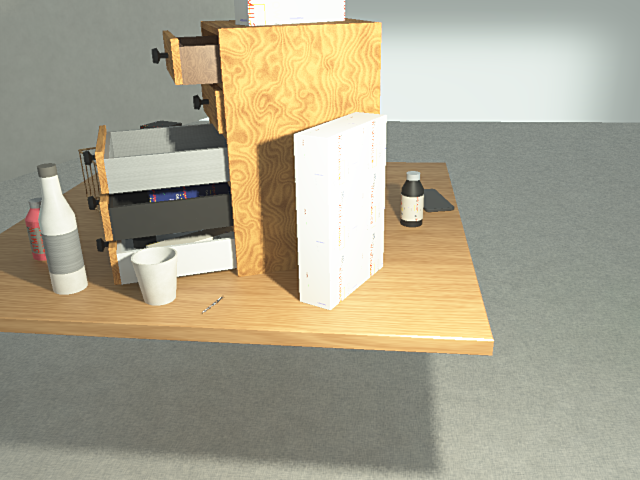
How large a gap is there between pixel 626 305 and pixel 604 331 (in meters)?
0.247

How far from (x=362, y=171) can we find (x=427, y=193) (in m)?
0.564

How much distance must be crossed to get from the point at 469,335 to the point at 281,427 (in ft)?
3.093

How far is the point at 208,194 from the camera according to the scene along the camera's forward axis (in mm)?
1214

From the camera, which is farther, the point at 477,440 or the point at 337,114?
the point at 477,440

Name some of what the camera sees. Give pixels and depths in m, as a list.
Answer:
- box (339, 206): 0.976 m
- phone (435, 202): 1.483 m

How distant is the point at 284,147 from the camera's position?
1075 mm

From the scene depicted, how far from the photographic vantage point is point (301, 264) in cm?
101.8

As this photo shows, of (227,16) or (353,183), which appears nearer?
(353,183)

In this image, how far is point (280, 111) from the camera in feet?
3.442

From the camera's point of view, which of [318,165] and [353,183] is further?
[353,183]

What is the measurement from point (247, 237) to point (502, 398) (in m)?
1.098

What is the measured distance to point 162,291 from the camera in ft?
3.396

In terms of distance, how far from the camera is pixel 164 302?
104.7 cm

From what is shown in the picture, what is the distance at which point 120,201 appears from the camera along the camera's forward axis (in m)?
1.252

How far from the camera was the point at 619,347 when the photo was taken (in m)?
2.069

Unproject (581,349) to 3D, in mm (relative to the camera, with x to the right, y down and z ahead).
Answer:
(890, 373, 2062)

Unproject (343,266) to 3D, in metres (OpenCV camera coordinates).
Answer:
(0.040, 0.045, 1.029)
